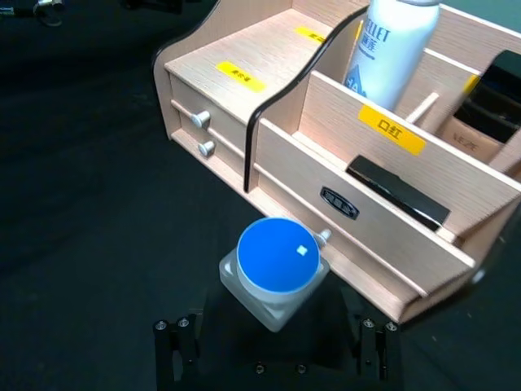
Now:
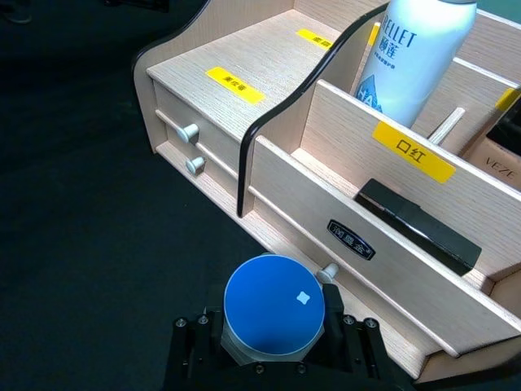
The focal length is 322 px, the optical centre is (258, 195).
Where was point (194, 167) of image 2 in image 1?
[205, 149]
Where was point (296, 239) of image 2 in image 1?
[296, 210]
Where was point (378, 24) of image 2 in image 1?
[362, 22]
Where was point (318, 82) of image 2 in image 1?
[312, 73]
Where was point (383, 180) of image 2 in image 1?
[369, 156]
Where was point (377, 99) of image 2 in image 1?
[361, 86]
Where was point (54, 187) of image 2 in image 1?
[83, 169]
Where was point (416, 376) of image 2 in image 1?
[397, 320]
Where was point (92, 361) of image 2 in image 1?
[125, 309]
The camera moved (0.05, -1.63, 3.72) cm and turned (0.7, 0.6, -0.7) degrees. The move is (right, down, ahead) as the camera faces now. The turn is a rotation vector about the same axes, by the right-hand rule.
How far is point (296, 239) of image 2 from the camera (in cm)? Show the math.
Match in image 1: (296, 210)
Lens distortion: small
Corrected for the turn = (296, 210) rotated by (-0.7, -0.6, 0.7) degrees = (292, 214)
Parallax in y = 214 - 239 = -25 px
Pixels from centre = 214 - 195 = 19 px
Depth = (focal length · move down - pixels from centre · move ahead) / parallax = (322 · (-1.63) - 19 · 3.72) / (-25) = (-524.86 - 70.68) / (-25) = -595.54 / (-25) = 23.8 cm
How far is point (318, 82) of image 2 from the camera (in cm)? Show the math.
Match in image 1: (312, 73)
Lens distortion: small
Corrected for the turn = (312, 73) rotated by (-0.7, -0.6, 0.7) degrees = (310, 78)
Parallax in x = 310 - 318 = -8 px, too small to triangulate
Estimated depth ≈ 20.6 cm
